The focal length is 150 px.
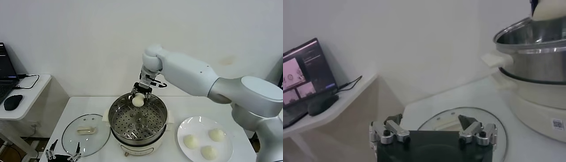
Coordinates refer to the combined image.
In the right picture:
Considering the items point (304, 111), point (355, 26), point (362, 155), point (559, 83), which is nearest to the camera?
point (559, 83)

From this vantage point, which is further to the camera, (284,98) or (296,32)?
(284,98)

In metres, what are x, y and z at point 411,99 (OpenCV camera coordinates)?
(-0.067, 0.091, 0.735)

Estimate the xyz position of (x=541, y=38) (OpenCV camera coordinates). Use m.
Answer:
(0.321, -0.118, 0.397)

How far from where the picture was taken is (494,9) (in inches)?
21.59

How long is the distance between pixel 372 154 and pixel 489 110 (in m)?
0.765

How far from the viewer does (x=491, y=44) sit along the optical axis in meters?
0.605

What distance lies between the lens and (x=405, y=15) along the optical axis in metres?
0.596

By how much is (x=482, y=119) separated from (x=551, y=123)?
17.4 cm

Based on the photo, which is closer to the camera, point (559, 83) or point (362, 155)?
point (559, 83)

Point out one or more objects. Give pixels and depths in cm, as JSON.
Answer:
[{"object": "cover", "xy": [500, 137], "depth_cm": 36.2}]

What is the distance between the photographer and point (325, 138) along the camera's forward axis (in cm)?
88.3

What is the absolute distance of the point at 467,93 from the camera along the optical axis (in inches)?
23.42

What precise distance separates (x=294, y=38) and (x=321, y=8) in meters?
0.214

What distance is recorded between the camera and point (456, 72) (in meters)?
0.664

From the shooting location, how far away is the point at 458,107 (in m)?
0.541

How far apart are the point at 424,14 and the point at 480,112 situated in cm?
43.1

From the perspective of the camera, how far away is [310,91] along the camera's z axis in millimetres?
696
